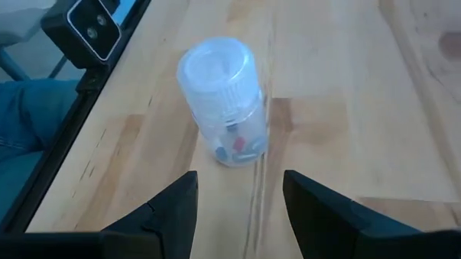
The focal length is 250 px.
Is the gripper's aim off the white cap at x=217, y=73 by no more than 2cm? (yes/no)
no
